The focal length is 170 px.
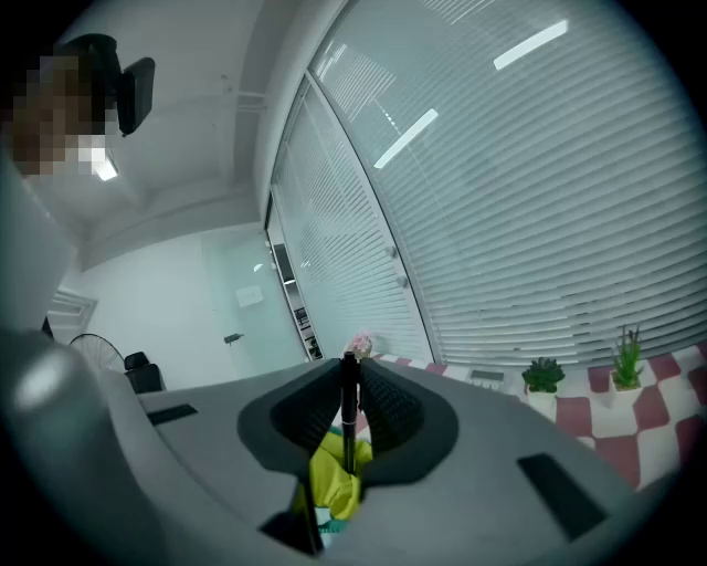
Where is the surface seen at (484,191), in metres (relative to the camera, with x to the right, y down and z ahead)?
(0.275, -0.186, 0.276)

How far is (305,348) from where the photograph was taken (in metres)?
2.060

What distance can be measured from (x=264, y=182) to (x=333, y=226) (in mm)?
1436

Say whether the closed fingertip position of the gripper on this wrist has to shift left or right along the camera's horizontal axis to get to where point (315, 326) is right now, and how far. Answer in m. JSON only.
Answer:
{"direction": "left", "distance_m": 0.310}

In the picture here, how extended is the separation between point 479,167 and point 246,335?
2316mm

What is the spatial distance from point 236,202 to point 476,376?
305.0 cm

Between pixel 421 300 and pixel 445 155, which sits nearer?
pixel 445 155

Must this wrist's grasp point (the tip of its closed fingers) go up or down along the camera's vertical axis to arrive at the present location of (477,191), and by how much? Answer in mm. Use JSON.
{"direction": "up", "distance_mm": 243}

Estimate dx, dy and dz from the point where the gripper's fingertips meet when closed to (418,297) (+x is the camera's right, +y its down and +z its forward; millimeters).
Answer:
(195, 0, 366)

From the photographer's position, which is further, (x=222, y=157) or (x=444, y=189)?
(x=222, y=157)

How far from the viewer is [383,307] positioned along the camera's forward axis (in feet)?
2.030

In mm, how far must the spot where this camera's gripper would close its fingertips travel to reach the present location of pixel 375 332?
626

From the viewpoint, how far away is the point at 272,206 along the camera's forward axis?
5.701 feet

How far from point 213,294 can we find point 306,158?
1.867m

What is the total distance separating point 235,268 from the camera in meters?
1.864

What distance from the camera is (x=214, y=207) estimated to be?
1.901 meters

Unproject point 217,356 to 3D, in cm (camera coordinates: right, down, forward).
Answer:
(-158.5, 88.7, 150.7)

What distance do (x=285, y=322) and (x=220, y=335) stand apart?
0.813 metres

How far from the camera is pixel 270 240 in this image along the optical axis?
2.186m

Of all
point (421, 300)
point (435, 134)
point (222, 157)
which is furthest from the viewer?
point (222, 157)

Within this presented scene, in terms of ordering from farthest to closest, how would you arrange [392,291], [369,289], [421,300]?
[369,289]
[392,291]
[421,300]

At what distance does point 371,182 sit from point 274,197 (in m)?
1.303

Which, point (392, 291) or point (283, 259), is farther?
point (283, 259)

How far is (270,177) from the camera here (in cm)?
132.1

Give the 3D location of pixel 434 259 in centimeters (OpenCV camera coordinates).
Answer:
(21.4, -5.5, 41.9)

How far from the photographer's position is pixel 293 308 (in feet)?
6.970

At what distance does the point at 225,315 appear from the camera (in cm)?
167.6
